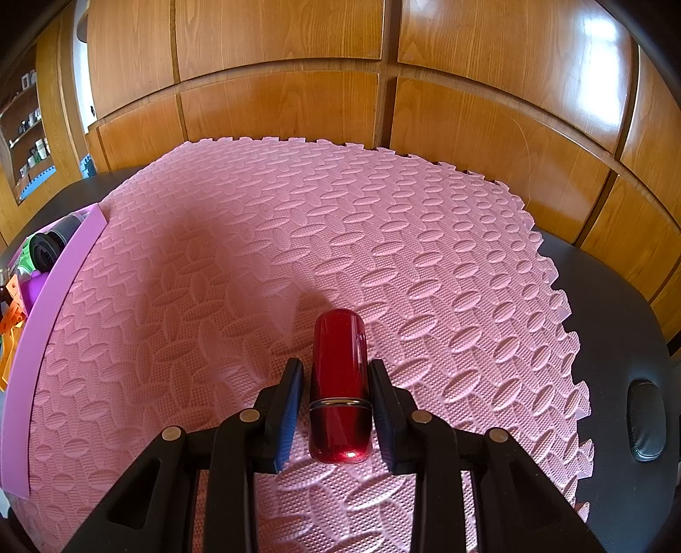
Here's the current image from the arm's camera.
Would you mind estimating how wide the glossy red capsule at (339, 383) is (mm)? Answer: 24 millimetres
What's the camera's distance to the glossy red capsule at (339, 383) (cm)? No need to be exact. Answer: 10 centimetres
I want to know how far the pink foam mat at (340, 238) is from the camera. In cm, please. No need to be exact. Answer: 20 centimetres
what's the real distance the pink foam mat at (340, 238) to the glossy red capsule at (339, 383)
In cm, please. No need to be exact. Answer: 12 centimetres
